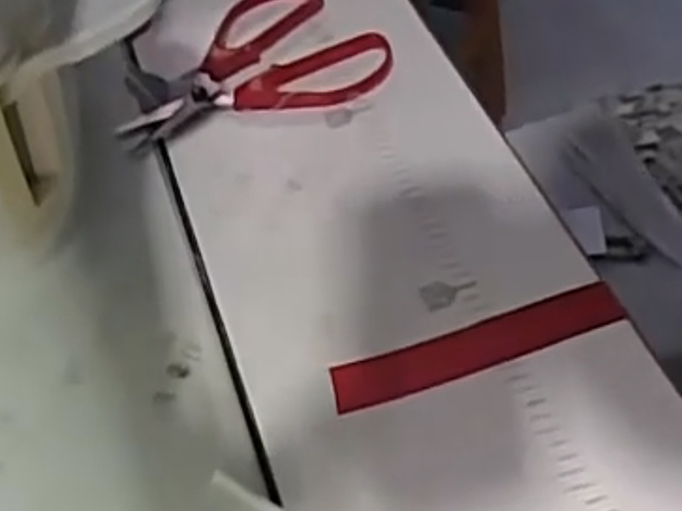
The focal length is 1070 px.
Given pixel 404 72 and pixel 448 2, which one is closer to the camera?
pixel 404 72

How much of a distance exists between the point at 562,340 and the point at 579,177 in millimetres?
489

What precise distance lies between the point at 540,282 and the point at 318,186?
0.296ft

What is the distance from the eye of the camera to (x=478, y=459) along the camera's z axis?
313 millimetres

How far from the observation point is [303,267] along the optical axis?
14.54 inches

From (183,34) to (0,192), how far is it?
0.559ft

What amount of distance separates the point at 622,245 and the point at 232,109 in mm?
419

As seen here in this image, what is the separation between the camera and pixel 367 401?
1.081 ft

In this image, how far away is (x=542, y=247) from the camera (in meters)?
0.363

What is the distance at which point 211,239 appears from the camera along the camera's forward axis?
0.381 m

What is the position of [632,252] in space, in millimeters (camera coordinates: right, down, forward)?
(204, -2, 761)

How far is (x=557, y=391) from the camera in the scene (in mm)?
324

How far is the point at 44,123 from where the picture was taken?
0.345 meters

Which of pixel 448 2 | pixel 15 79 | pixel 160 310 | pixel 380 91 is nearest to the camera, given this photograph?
pixel 15 79

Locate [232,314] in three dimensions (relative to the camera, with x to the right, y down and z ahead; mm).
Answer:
(-37, 20, 360)

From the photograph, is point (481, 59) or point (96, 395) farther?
point (481, 59)

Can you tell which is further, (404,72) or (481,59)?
(481,59)

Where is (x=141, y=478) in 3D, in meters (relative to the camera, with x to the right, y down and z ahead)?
(-0.059, 0.066, 0.320)

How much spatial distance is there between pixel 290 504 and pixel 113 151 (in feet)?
0.580

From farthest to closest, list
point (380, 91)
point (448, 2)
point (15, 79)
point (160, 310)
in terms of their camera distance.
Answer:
1. point (448, 2)
2. point (380, 91)
3. point (160, 310)
4. point (15, 79)

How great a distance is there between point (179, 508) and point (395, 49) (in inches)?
8.51

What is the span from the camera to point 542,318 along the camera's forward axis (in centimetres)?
34.5

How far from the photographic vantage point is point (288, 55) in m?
0.448
